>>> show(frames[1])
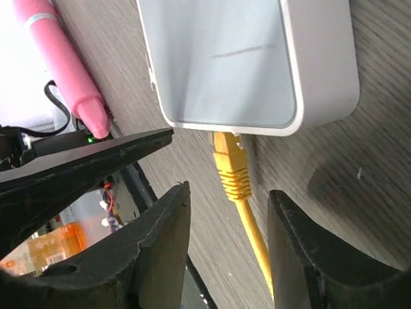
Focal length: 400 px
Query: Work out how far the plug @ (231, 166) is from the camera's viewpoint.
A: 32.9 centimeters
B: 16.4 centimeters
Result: B
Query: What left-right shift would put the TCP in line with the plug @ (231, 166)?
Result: right: 0.3 centimeters
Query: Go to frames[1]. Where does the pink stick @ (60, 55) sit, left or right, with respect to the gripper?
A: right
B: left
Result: B
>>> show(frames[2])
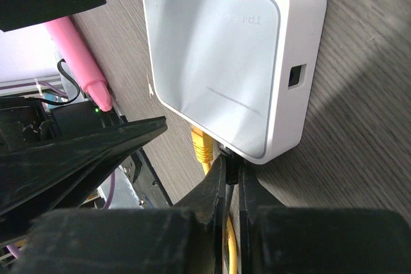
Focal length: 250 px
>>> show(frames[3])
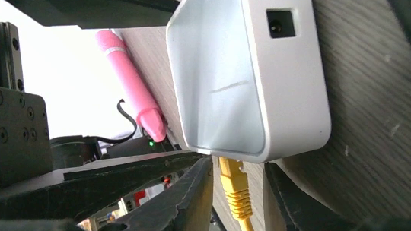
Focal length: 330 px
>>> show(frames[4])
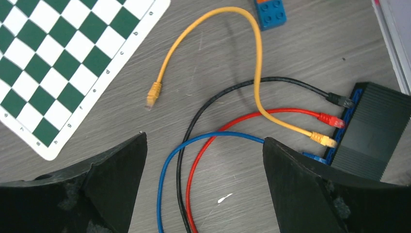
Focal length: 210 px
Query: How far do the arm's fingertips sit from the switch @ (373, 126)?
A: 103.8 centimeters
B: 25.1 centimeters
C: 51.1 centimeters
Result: B
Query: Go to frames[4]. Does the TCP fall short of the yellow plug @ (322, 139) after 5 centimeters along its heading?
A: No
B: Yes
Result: B
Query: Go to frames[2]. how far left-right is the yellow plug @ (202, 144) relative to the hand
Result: left: 1.9 centimeters
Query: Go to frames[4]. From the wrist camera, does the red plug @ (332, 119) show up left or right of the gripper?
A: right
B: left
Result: A
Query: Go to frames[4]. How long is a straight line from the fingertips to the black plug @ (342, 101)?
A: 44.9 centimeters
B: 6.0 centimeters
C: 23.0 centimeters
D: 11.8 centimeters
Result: C
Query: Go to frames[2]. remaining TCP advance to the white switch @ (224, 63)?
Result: 0.7 centimeters
